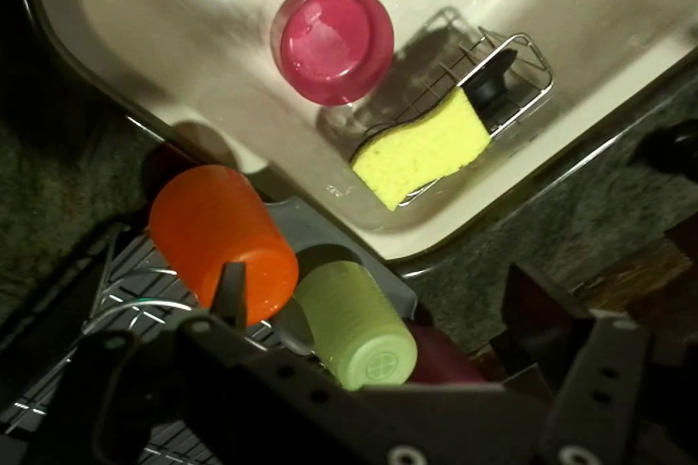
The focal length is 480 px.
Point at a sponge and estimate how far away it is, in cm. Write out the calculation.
Location: (414, 153)
Opposite edges: (366, 183), (476, 115)
Size in pixels = sqrt((476 - 366)^2 + (183 - 115)^2) = 129 px
Actual size: about 11.3 cm
Depth = focal length * actual size / size in pixels = 480 * 11.3 / 129 = 42.0 cm
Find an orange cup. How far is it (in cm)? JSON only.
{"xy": [214, 228], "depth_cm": 26.2}
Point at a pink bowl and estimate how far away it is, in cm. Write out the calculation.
Location: (333, 27)
Opposite edges: (272, 50), (392, 50)
Size in pixels = 392 - 272 = 120 px
Actual size: about 12.7 cm
Depth = focal length * actual size / size in pixels = 480 * 12.7 / 120 = 50.8 cm
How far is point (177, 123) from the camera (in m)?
0.372
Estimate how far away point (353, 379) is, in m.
0.314
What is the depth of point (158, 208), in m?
0.294
